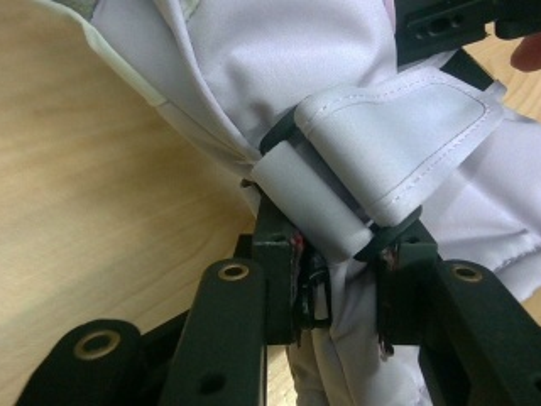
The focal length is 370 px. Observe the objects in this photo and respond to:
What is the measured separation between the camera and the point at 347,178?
75 millimetres

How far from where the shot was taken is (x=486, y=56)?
309 millimetres

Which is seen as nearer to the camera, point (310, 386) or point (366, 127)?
point (366, 127)

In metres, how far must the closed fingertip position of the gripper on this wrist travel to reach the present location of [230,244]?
0.079

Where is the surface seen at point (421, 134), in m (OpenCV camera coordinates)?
(0.033, -0.015, 0.079)

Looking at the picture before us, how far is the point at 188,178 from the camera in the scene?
19.0 centimetres

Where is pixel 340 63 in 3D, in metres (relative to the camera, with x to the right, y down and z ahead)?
(0.017, -0.034, 0.089)

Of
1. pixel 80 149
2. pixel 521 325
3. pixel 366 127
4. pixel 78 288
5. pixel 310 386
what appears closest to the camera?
pixel 521 325

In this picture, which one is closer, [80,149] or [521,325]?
[521,325]

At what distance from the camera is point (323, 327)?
8.4 centimetres

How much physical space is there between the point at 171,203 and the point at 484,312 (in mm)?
150

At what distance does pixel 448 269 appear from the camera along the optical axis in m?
0.069

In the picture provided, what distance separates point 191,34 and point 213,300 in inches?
2.41

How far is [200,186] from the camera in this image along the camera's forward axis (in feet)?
0.621

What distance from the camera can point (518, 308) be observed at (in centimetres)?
5.8

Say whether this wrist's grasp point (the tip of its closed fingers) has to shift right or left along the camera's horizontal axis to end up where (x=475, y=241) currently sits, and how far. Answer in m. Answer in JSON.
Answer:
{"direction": "right", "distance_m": 0.036}

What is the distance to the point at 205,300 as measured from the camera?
0.211ft

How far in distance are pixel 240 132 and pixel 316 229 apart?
0.031 metres

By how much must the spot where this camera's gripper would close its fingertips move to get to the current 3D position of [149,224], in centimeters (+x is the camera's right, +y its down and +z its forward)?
(-7.3, 0.2, 6.2)

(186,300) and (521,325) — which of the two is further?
(186,300)

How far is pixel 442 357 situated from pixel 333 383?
1.11 inches

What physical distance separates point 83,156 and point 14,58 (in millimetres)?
65

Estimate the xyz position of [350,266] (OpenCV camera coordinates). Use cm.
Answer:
(1.9, 1.5, 8.6)

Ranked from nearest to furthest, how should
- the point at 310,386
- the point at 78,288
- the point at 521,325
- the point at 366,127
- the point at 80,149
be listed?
the point at 521,325 < the point at 366,127 < the point at 310,386 < the point at 78,288 < the point at 80,149

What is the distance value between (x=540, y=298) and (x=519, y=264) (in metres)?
0.177

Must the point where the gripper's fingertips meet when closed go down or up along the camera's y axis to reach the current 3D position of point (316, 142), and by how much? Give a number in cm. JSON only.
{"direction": "up", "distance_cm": 2.0}

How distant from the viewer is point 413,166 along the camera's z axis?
0.240 ft
